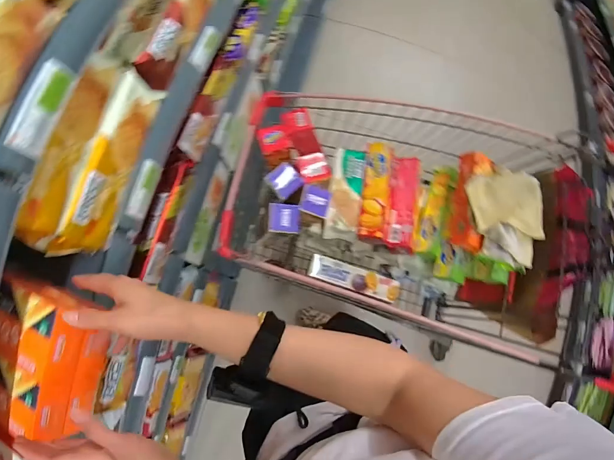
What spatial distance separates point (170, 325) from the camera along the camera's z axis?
30.0 cm

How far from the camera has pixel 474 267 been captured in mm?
732

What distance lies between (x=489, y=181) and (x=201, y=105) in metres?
0.571

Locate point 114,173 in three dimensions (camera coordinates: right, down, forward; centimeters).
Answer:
(-23.6, -7.7, 40.8)

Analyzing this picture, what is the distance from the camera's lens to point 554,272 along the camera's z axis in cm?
63.7

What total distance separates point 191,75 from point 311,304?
89.5cm

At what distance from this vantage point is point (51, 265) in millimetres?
416

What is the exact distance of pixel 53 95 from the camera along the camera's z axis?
9.45 inches

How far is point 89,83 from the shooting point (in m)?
0.349

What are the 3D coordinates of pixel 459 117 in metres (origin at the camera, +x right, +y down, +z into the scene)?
(0.304, -0.228, 0.656)

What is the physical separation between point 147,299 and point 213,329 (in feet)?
0.227

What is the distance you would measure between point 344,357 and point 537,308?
0.574 metres

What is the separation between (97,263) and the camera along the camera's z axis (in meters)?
0.432

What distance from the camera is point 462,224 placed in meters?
0.692

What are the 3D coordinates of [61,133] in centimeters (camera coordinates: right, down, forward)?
(-26.1, -11.5, 32.4)

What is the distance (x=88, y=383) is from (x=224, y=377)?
0.195m

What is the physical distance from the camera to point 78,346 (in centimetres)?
33.2

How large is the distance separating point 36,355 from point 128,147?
10.91 inches
